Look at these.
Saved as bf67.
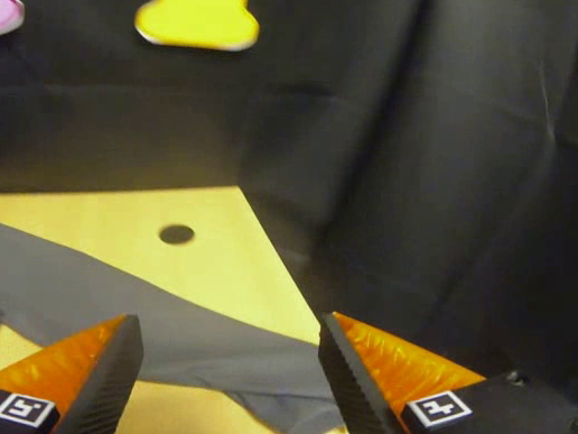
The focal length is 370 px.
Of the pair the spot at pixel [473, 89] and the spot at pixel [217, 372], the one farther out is the spot at pixel [473, 89].
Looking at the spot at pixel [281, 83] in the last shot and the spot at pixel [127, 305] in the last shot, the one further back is the spot at pixel [281, 83] in the last shot.
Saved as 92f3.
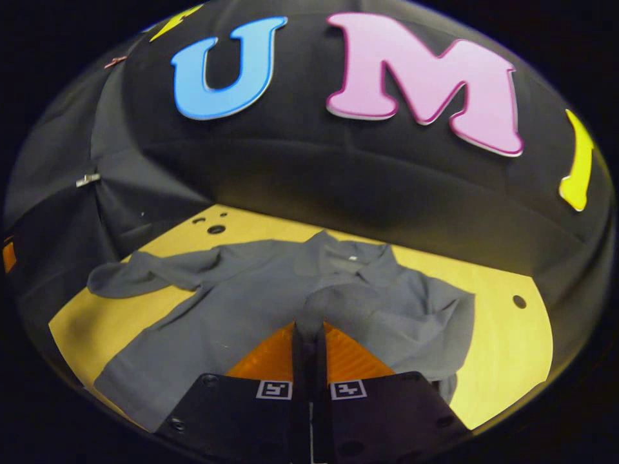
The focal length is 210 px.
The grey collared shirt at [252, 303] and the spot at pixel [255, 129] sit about 379 millimeters from each other.
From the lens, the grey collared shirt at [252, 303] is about 312 millimeters away.
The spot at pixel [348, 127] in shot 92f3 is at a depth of 316 millimeters.
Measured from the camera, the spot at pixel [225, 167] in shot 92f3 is 480 millimeters away.
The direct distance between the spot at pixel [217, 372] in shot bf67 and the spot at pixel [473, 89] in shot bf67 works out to 534 millimeters.
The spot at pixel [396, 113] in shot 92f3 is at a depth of 264 millimeters.
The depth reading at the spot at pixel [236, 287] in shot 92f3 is 341 millimeters.
